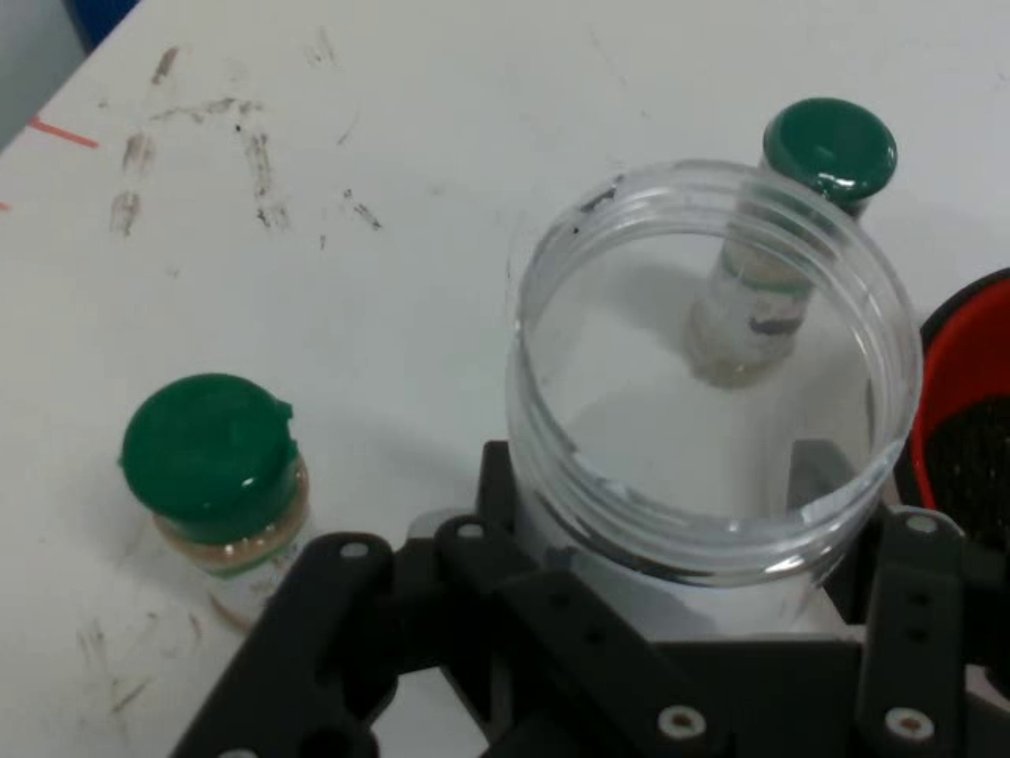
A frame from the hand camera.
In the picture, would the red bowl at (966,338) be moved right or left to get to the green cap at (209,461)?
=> left
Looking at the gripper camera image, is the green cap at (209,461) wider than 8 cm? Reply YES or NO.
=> NO
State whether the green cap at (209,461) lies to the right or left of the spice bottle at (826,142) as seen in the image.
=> left
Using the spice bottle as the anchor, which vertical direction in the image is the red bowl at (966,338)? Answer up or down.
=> down
